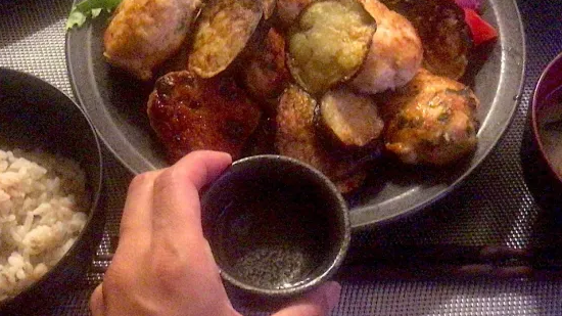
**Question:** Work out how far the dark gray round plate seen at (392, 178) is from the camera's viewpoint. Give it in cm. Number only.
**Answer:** 39.6

